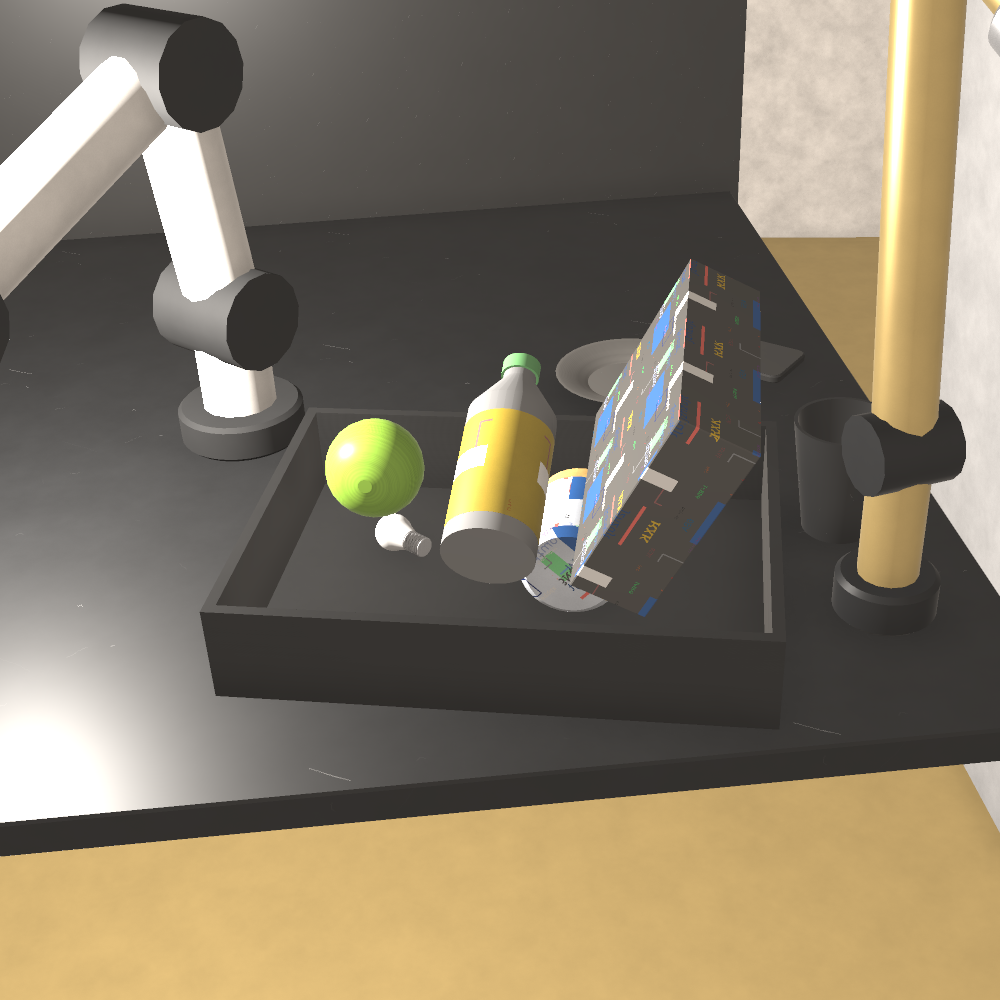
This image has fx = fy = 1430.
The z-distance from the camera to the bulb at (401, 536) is 45.5 inches.
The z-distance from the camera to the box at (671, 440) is 35.9 inches.
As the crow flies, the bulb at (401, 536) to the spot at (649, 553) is 10.2 inches.
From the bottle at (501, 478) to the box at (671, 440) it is 6.3 inches.
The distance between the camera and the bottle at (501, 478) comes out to 40.4 inches.
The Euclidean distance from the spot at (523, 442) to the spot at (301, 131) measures 34.6 inches.
